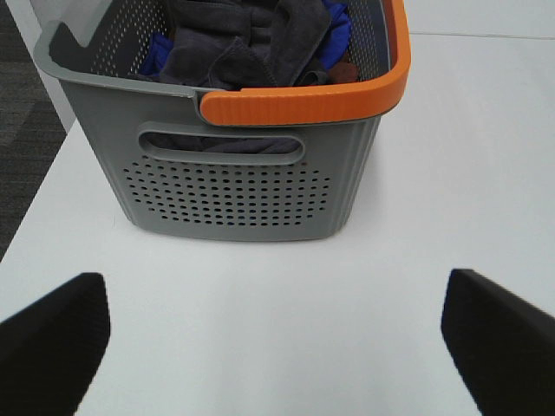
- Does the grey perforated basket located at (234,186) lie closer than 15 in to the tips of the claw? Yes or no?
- Yes.
